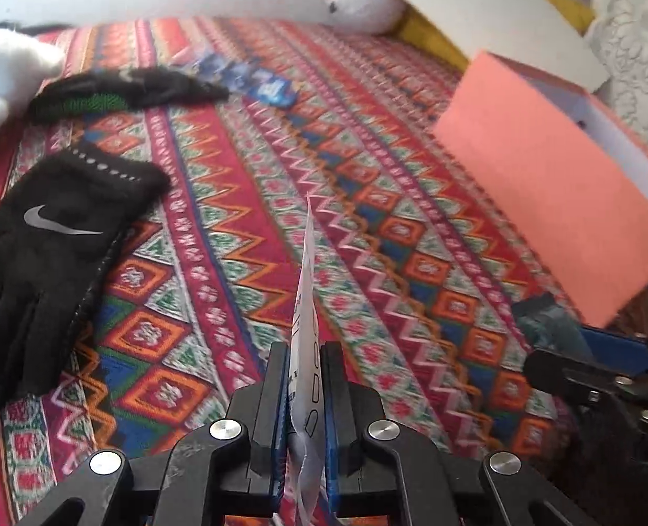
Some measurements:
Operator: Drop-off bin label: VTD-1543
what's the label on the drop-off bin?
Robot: The drop-off bin label is VTD-1543.
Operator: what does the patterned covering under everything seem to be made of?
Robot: It looks like woven or printed fabric.
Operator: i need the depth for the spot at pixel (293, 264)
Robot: 22.7 cm
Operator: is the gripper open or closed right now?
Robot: Nearly closed, gripping something thin
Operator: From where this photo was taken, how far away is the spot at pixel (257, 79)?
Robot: 34.8 cm
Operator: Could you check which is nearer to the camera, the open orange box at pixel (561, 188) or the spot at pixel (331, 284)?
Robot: the spot at pixel (331, 284)
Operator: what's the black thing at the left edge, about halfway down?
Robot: It's a black glove with a Nike swoosh on it.
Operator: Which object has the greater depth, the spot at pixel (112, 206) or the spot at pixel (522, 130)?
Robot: the spot at pixel (522, 130)
